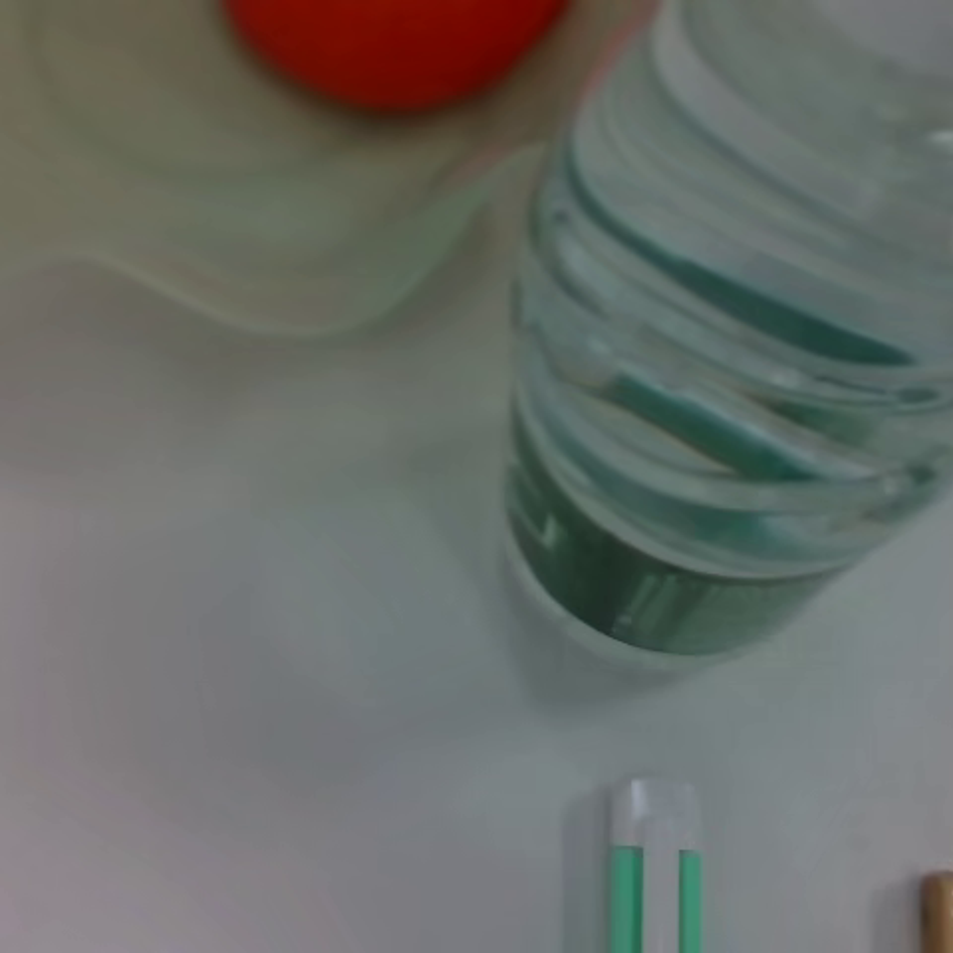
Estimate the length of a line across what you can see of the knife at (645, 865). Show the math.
Actual span ≈ 1.6 cm
Edges: (610, 865), (699, 865)
Apparent span = 699 - 610 = 89 px
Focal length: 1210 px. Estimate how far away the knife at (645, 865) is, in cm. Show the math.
Distance from the camera = focal length · actual span / apparent span = 1210 · 1.6 / 89 = 21.8 cm
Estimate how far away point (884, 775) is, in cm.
22.4
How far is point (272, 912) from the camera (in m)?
0.216
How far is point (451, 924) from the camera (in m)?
0.216
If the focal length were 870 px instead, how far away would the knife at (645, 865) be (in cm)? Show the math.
Distance from the camera = focal length · actual span / apparent span = 870 · 1.6 / 89 = 15.6 cm
